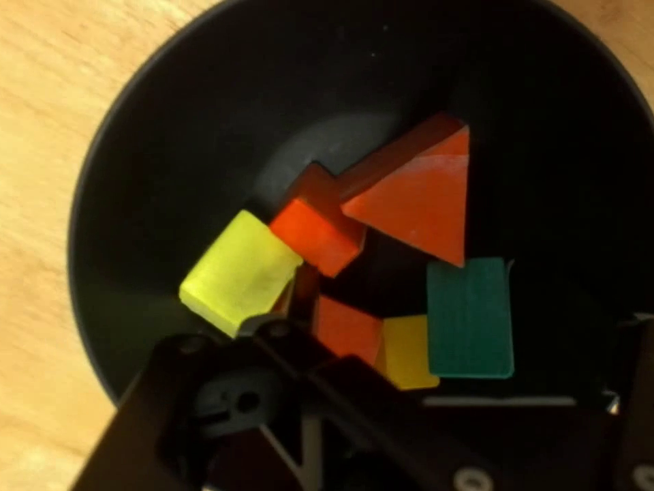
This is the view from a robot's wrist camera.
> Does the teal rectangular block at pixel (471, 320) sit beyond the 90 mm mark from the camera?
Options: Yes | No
Yes
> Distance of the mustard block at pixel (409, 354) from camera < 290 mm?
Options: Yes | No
Yes
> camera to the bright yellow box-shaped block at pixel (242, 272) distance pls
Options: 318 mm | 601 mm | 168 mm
168 mm
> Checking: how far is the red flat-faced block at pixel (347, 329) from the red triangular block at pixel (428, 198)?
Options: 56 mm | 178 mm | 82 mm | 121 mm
56 mm
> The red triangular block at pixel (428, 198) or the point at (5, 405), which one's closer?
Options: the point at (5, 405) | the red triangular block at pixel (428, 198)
the red triangular block at pixel (428, 198)
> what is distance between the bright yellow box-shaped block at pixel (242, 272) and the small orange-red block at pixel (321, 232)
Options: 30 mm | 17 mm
30 mm
